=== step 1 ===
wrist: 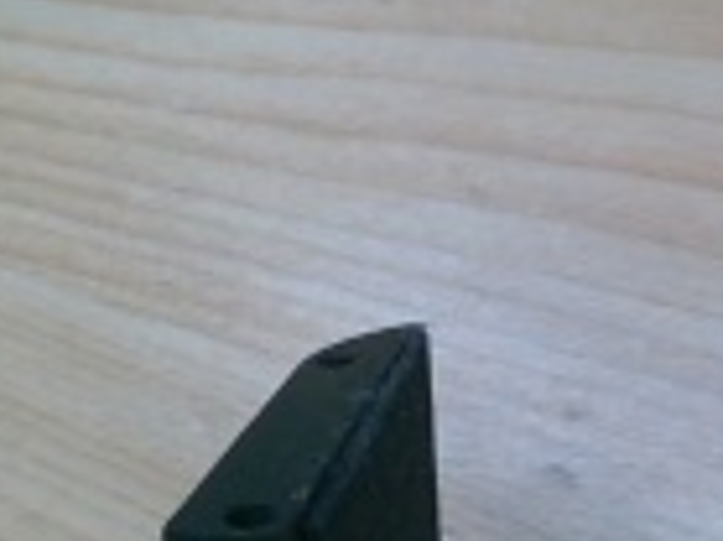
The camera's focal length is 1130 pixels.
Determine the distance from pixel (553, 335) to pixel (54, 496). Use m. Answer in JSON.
{"value_m": 0.058}

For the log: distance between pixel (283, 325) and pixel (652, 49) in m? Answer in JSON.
{"value_m": 0.062}

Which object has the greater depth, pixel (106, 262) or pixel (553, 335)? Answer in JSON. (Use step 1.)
{"value": "pixel (106, 262)"}

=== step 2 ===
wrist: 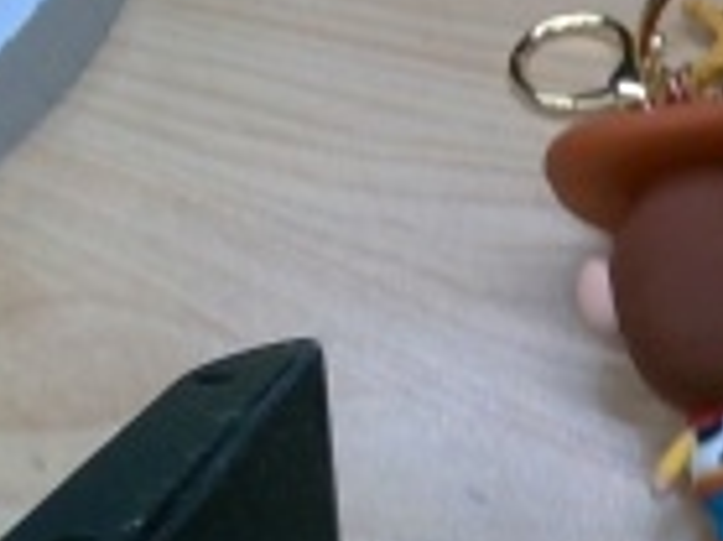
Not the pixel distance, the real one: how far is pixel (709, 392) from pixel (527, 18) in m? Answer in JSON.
{"value_m": 0.097}

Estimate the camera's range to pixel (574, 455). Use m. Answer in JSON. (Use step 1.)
{"value_m": 0.123}

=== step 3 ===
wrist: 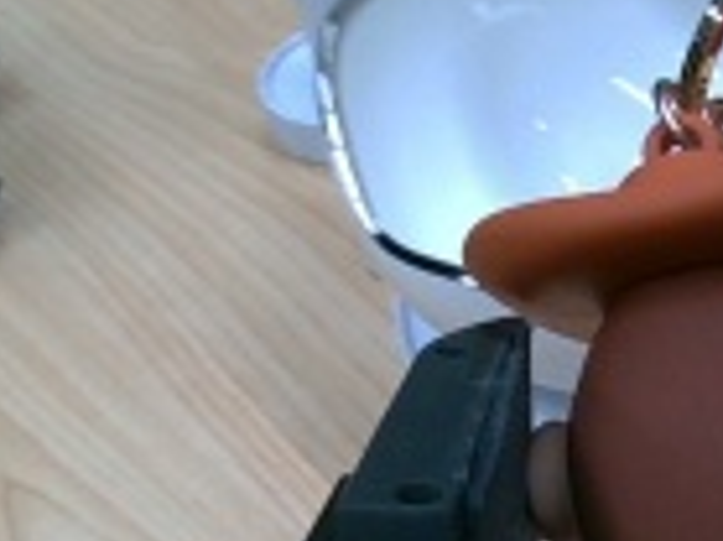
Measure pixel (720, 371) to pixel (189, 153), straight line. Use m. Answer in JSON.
{"value_m": 0.327}

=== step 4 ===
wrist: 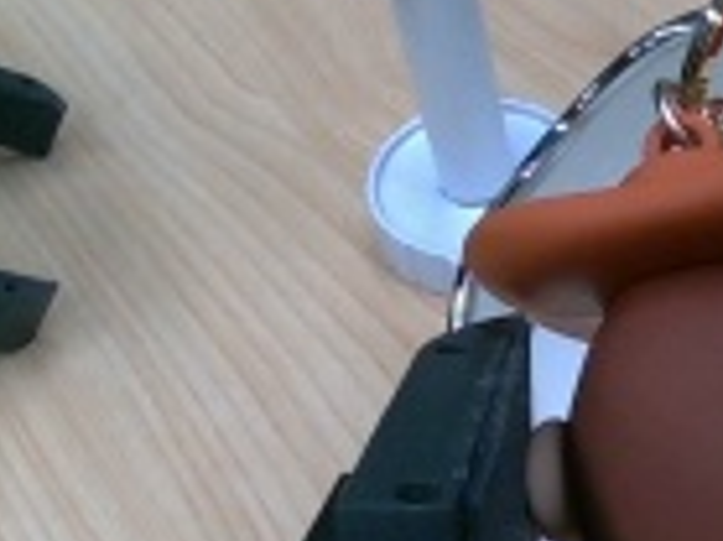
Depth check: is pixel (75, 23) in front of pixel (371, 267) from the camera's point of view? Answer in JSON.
{"value": false}

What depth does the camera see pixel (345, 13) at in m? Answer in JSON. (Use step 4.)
{"value_m": 0.384}

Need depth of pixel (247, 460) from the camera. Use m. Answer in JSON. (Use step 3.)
{"value_m": 0.298}

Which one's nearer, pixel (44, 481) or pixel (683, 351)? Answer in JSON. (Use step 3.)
{"value": "pixel (683, 351)"}

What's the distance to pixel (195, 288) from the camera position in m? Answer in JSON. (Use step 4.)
{"value_m": 0.322}

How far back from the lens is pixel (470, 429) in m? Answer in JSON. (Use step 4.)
{"value_m": 0.083}

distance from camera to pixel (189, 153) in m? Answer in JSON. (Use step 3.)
{"value_m": 0.393}

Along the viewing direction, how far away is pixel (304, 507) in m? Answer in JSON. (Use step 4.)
{"value_m": 0.269}

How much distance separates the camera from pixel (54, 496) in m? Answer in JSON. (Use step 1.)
{"value_m": 0.135}

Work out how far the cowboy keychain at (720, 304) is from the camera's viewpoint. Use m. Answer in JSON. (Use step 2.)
{"value_m": 0.141}

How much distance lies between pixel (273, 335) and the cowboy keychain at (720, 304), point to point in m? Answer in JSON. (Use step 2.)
{"value_m": 0.074}

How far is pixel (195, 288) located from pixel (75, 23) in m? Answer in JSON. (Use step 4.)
{"value_m": 0.132}

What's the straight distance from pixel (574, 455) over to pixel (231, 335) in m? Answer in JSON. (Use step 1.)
{"value_m": 0.044}

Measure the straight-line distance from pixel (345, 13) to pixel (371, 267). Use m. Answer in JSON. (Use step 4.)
{"value_m": 0.110}

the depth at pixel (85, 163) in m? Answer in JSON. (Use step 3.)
{"value_m": 0.403}

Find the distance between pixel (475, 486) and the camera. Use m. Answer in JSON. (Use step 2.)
{"value_m": 0.161}

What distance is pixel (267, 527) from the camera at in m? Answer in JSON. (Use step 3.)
{"value_m": 0.280}

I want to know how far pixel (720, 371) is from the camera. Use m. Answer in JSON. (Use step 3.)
{"value_m": 0.078}

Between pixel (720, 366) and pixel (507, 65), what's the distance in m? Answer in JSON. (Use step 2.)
{"value_m": 0.086}

